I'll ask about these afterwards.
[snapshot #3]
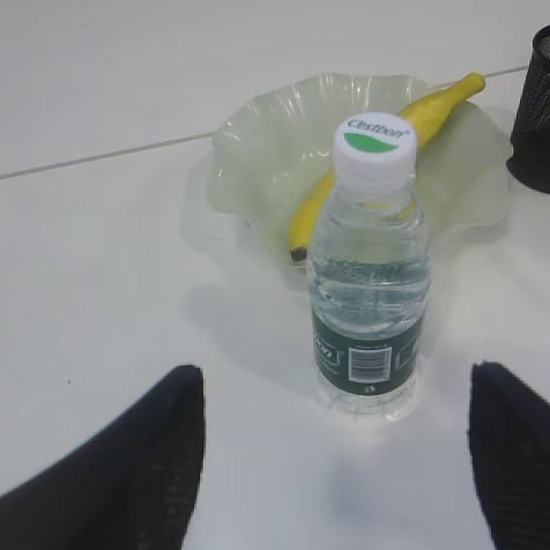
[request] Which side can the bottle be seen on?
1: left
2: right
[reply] 2: right
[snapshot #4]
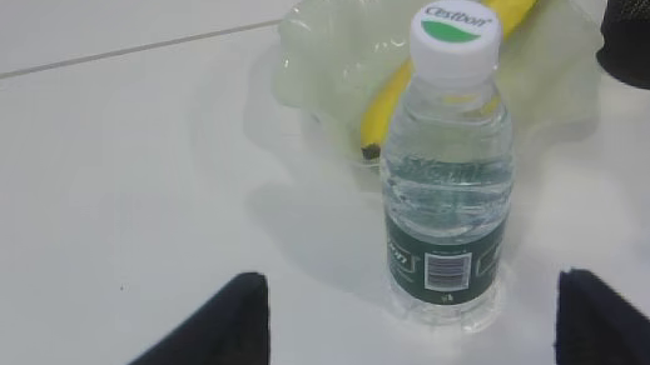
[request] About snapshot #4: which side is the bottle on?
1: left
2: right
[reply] 2: right
